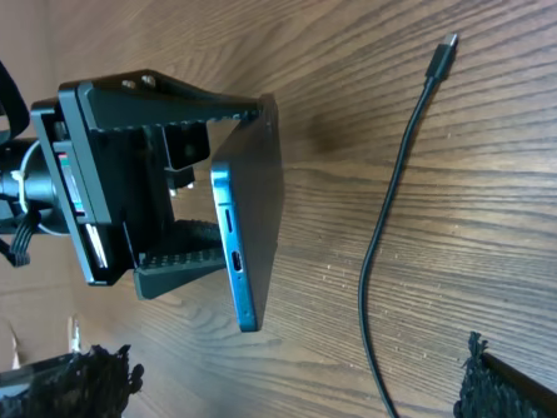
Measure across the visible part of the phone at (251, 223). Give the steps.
Actual size ≈ 9.2 cm
Edges: (242, 121), (261, 327)
Size in pixels = √((261 - 242)² + (327 - 121)²) = 207 px
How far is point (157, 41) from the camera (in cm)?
49.5
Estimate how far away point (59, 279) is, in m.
0.84
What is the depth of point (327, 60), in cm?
31.2
